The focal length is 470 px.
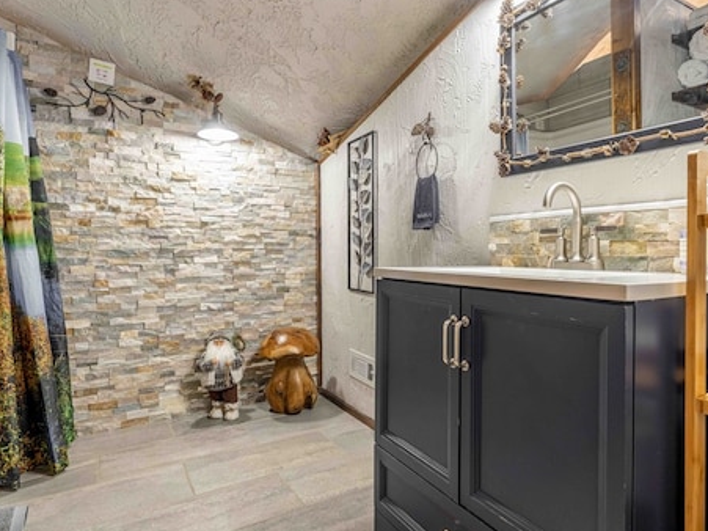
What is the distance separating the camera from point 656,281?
865 mm

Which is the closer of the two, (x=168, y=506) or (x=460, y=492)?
(x=460, y=492)

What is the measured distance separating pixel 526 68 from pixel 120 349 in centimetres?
279

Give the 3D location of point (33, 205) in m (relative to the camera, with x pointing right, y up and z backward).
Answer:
(-1.61, 0.32, -2.57)

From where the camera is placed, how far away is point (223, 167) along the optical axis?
328 cm

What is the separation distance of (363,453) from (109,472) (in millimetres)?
1264

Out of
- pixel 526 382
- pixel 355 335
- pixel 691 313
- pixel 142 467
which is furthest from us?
pixel 355 335

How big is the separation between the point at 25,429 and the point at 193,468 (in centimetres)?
87

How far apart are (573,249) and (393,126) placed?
4.66 ft

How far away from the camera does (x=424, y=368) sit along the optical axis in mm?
1396

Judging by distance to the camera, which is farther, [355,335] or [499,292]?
[355,335]

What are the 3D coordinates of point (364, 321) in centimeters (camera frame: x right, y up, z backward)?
(8, -34, -292)

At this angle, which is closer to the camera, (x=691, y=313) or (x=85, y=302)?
(x=691, y=313)

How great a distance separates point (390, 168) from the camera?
261 cm

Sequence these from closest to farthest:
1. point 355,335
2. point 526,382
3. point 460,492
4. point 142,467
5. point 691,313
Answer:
point 691,313 < point 526,382 < point 460,492 < point 142,467 < point 355,335

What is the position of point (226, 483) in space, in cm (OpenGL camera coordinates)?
(-58, -102, -231)

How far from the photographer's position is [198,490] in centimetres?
226

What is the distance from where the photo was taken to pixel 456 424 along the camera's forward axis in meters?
1.26

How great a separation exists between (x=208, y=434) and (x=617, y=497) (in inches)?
100.0

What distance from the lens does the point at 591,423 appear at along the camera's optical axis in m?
0.90

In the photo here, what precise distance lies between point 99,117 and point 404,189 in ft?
6.31

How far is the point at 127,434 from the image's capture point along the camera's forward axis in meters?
3.00

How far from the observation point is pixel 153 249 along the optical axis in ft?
10.3
